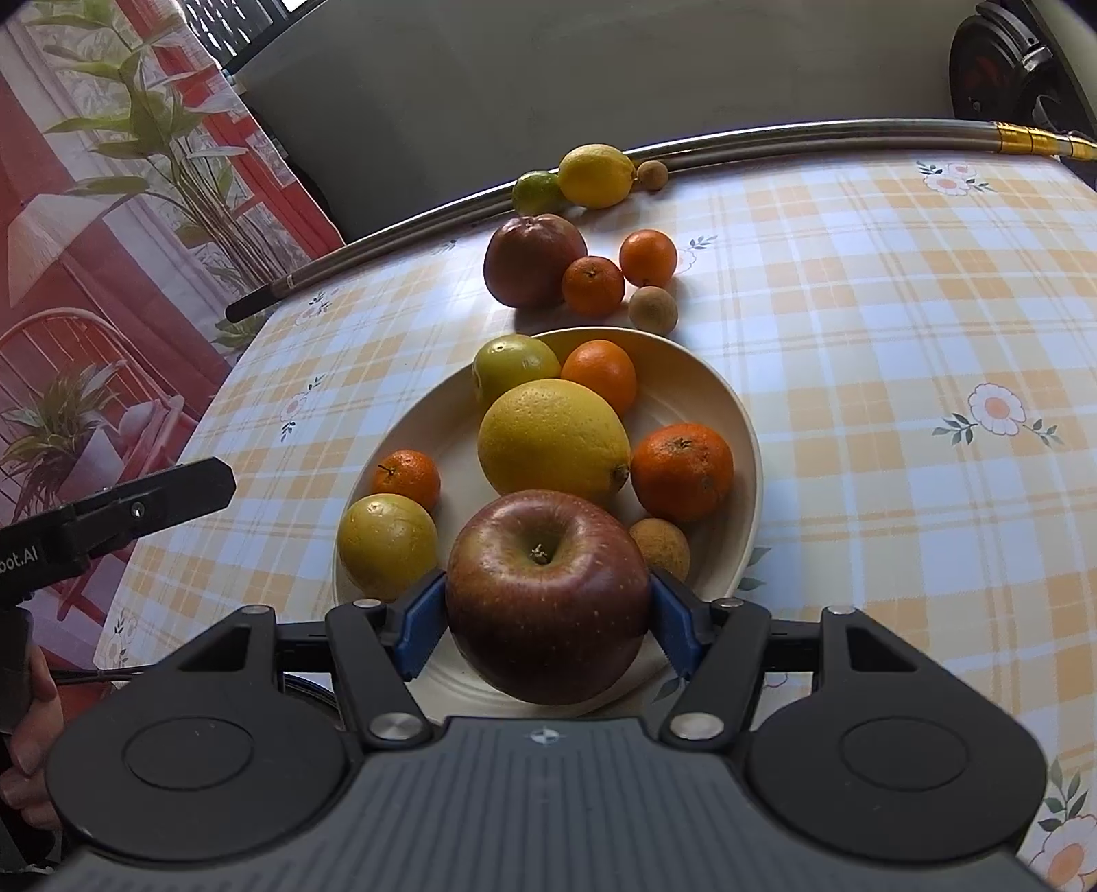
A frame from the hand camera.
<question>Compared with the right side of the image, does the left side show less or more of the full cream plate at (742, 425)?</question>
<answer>less</answer>
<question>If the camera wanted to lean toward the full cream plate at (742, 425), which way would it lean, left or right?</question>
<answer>right</answer>
